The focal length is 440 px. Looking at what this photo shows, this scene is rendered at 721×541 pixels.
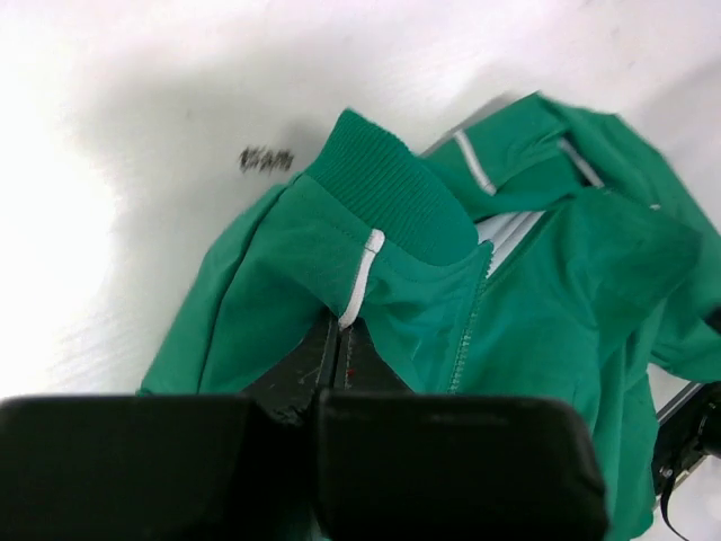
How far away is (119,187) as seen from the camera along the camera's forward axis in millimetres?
204

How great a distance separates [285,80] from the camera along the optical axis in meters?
0.23

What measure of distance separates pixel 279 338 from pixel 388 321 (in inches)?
1.50

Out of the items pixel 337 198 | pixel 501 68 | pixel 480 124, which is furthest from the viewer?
pixel 501 68

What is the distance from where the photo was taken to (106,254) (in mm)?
206

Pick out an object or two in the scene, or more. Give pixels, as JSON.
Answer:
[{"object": "zipper teeth", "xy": [468, 328]}, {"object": "ribbed collar", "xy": [383, 182]}]

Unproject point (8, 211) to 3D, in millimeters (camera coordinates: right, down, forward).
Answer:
(-150, -27, 187)

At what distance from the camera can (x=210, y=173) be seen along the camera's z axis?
0.722ft

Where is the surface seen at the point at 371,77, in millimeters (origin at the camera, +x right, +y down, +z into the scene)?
(6, -111, 248)

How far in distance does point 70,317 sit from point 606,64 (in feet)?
1.27

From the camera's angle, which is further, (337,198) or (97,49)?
(97,49)

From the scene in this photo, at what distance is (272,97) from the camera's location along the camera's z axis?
226mm

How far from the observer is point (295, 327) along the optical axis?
14.2 cm

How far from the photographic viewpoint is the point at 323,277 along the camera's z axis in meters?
0.13

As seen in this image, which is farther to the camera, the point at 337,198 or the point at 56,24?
the point at 56,24

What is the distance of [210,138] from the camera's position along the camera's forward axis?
0.22 metres

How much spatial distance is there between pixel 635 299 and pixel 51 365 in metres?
0.35

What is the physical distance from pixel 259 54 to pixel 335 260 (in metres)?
0.14
